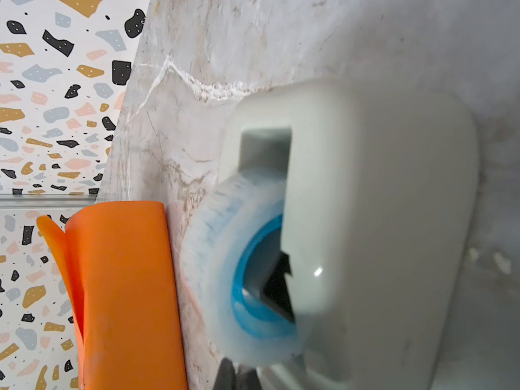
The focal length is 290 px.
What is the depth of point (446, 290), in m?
0.079
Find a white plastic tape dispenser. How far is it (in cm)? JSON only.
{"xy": [323, 245], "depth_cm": 6.0}
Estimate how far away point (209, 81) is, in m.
0.214
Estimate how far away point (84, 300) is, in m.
0.244
